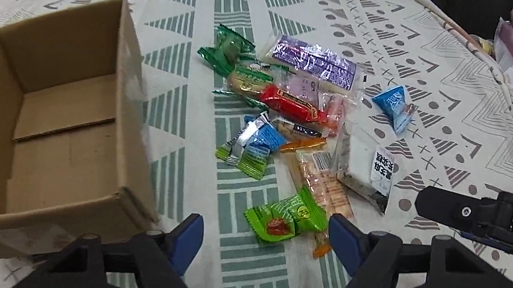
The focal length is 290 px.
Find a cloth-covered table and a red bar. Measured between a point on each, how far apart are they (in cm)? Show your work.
Cloth-covered table: at (408, 43), depth ≈ 45.5 cm
Red bar: at (290, 101), depth ≈ 28.4 cm
Offset across the image ≈ 26.9 cm
Depth offset = 45.5 - 28.4 = 17.1 cm
Total distance = √(offset across the image² + depth offset²) = √(26.9² + 17.1²) = 31.9 cm
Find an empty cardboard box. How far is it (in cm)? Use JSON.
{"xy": [53, 129], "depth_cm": 23.1}
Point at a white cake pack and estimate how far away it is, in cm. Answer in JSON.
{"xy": [365, 168], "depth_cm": 25.9}
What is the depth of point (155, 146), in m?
0.264
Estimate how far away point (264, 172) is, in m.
0.266
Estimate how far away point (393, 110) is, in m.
0.334
